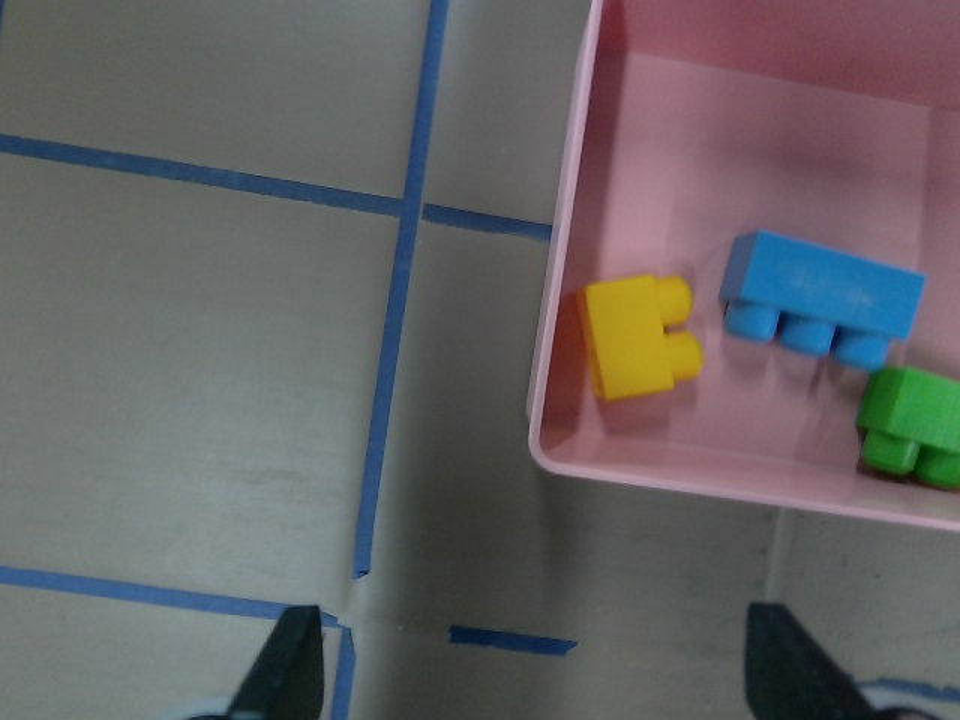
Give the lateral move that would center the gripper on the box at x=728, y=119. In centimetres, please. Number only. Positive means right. +12.5
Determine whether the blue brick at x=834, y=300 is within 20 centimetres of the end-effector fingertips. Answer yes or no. no
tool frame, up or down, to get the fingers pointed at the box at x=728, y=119 up
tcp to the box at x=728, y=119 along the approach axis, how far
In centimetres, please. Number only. 26.0
